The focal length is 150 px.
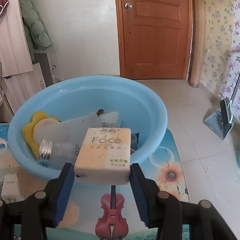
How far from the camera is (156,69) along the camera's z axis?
164.3 centimetres

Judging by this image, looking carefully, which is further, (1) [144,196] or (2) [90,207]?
(2) [90,207]

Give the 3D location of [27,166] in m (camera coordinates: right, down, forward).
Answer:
(-0.099, 0.049, 0.132)

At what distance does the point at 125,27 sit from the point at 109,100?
1341mm

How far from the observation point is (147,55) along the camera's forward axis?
1523mm

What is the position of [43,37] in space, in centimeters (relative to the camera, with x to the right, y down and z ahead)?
(-59.7, -68.6, 96.9)

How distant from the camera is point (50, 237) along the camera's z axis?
14.0cm

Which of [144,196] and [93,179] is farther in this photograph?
[93,179]

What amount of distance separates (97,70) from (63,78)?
389 mm

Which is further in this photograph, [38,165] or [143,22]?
[143,22]

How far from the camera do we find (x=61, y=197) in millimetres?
72

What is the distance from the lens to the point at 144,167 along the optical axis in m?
0.241

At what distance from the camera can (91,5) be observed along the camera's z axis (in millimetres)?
1109

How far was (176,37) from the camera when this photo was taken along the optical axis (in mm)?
1412

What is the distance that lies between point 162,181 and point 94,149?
0.506ft

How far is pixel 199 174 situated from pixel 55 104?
2.897ft

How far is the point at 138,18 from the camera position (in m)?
1.254
